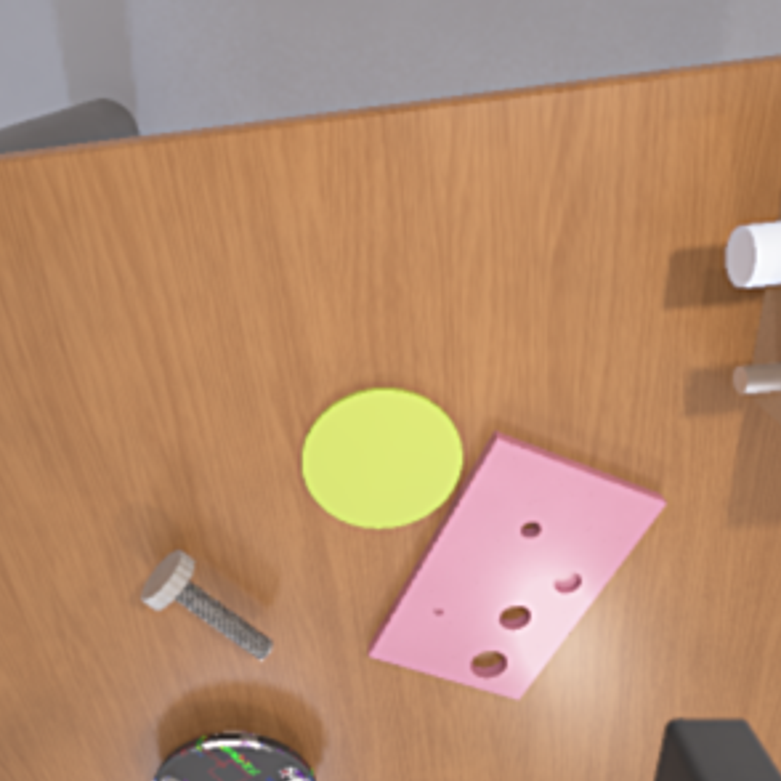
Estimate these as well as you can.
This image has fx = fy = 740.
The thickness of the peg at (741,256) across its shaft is 2.7 cm.
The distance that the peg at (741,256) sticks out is 5.0 cm.
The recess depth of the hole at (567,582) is 0.6 cm.
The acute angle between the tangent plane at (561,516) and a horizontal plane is 0 deg.
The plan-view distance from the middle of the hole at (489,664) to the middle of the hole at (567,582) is 8.7 cm.
